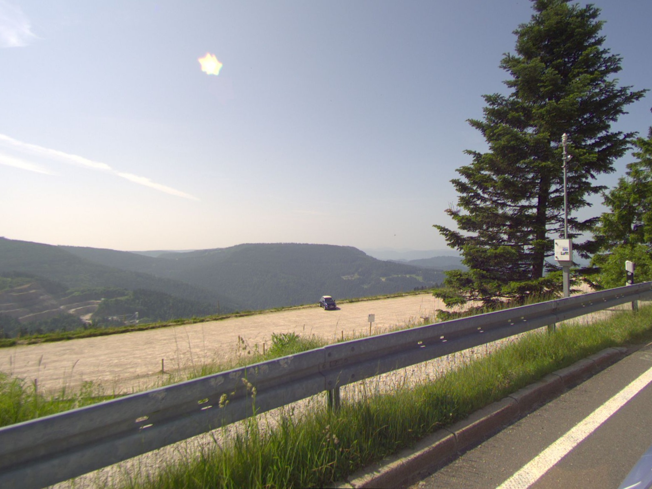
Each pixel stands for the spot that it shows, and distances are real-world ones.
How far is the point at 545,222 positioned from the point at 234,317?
40.5 m

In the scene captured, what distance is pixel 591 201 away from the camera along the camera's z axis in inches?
606

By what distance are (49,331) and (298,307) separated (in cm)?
2713

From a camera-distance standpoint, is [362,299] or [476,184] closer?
[476,184]

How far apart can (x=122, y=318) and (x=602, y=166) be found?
148 ft

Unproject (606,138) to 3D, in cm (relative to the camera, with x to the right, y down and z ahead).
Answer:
(990, -359, 1377)

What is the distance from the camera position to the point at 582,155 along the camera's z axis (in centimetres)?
1251

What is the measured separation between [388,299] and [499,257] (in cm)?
4678

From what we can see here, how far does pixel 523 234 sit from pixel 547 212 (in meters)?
1.48

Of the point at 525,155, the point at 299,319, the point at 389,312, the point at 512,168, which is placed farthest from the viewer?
the point at 389,312

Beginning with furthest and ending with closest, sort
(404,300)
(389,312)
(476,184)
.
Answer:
(404,300) → (389,312) → (476,184)

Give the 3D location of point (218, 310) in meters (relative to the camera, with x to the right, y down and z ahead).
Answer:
(-13.01, 7.77, 50.06)

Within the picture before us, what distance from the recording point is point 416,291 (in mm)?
65749

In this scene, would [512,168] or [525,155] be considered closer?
[525,155]

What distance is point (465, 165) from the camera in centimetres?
1758

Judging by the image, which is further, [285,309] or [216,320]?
[285,309]

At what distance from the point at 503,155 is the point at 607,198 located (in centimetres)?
1207

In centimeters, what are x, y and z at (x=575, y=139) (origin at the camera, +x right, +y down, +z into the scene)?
(866, -349, 1360)

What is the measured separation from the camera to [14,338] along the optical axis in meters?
40.0

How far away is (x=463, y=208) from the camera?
644 inches

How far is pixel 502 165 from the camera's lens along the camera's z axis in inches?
576

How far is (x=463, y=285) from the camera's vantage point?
50.3ft

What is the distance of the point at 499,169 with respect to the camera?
48.4 ft
